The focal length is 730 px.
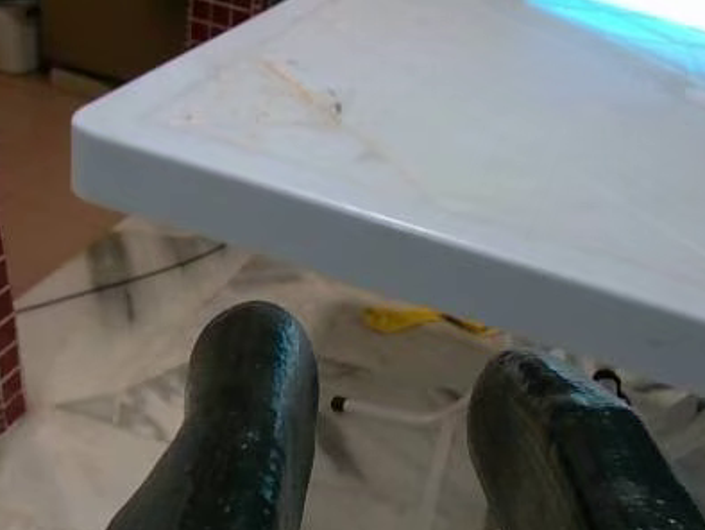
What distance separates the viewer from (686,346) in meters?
0.340

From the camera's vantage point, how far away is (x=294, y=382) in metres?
0.088

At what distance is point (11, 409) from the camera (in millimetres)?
1085

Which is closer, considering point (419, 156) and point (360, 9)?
point (419, 156)

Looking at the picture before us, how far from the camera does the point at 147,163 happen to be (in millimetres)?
381

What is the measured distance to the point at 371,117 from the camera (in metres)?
0.470

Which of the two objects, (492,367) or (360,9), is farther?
(360,9)

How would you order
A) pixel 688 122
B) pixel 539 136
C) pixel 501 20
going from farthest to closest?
pixel 501 20 > pixel 688 122 > pixel 539 136

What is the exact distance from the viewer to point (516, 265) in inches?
13.77

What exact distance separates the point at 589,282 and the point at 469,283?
0.186 ft

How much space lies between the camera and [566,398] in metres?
0.080

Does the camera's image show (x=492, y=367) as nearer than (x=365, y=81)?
Yes

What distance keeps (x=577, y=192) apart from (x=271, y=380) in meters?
0.377

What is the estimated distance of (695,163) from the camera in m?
0.513

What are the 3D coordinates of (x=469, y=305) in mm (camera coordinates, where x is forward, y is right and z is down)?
(364, 59, 21)

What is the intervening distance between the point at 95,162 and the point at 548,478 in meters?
0.360

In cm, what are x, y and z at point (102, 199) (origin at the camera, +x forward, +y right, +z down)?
(39.7, -13.6, -3.5)

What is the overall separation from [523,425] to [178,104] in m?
0.384

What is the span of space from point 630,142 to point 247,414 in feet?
1.668

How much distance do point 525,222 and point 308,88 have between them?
186mm

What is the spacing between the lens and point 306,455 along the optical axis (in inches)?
3.39

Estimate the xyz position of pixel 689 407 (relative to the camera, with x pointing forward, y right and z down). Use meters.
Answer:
(0.629, 0.296, 0.125)

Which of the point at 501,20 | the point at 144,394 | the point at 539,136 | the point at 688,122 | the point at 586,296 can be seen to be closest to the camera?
the point at 586,296
